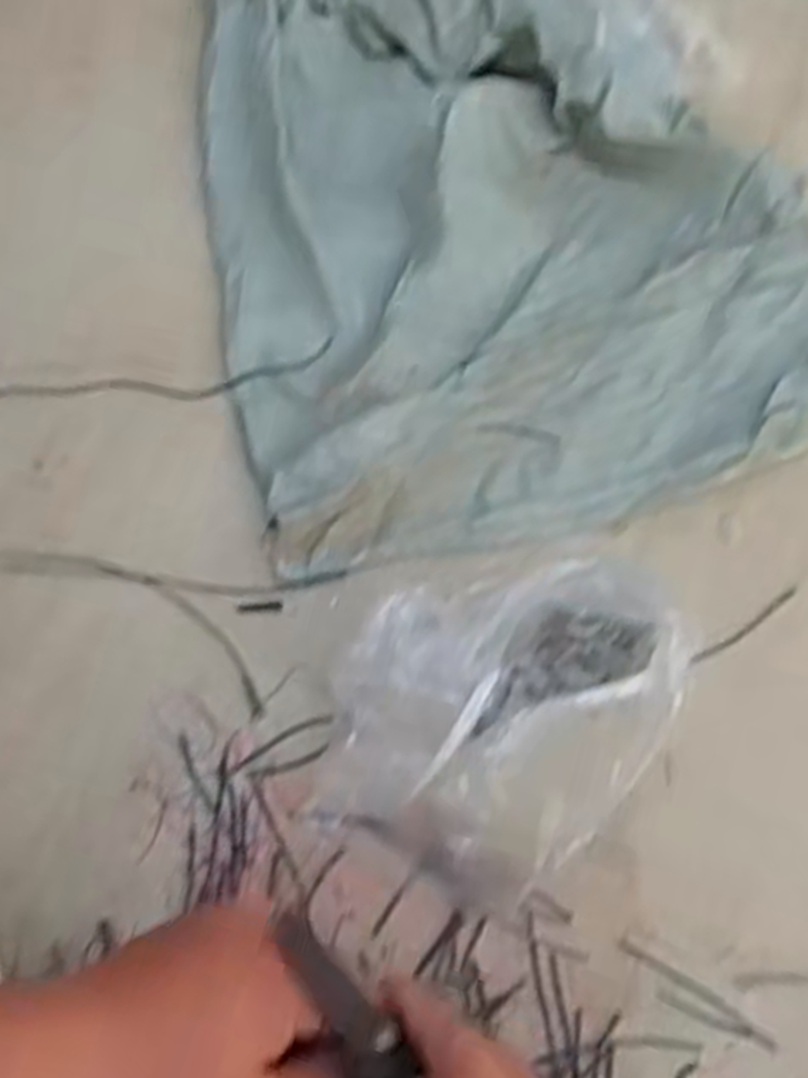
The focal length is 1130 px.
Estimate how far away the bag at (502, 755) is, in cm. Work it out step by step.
Edge pixels: (332, 692), (684, 692)
True span ≈ 26.7 cm
Span in pixels = 684 − 332 = 352 px
Depth = focal length × true span ÷ span in pixels = 1130 × 26.7 ÷ 352 = 85.7 cm
